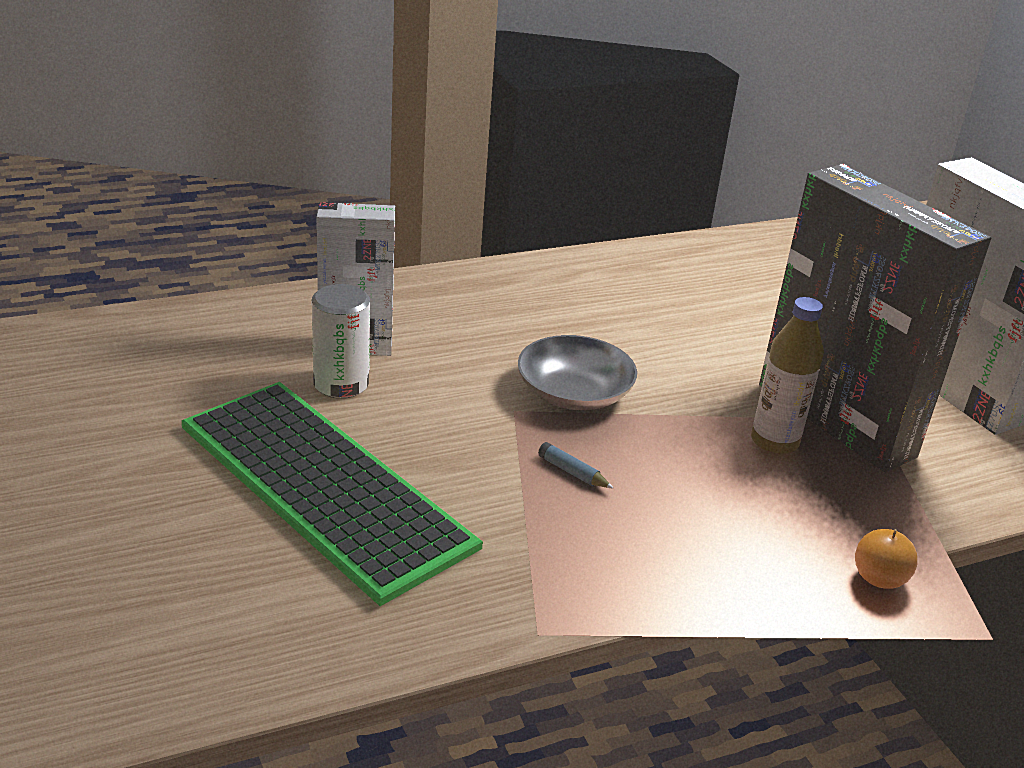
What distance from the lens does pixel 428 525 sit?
1.201 m

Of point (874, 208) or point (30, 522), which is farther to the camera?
point (874, 208)

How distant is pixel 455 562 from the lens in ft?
3.864

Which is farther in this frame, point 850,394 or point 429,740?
point 429,740

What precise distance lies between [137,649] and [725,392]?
0.764m

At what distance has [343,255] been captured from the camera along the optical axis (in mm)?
1404

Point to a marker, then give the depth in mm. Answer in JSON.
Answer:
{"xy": [572, 465], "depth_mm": 1304}

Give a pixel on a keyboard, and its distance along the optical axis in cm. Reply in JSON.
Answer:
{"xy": [333, 491], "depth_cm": 123.4}

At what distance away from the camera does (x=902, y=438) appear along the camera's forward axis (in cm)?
134.3

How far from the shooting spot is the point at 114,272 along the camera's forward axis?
3489mm

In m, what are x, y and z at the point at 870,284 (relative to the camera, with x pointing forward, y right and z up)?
(1.305, 0.393, 0.109)

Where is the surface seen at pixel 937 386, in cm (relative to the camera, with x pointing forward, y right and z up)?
(132.9, 47.5, -0.3)

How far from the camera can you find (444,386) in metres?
1.440

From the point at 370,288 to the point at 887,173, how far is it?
9.124 feet

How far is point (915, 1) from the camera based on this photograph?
11.458 feet

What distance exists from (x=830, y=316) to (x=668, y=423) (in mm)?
223

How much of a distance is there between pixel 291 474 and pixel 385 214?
1.103 ft

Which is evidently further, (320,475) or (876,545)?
(320,475)

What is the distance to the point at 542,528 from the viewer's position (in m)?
1.236
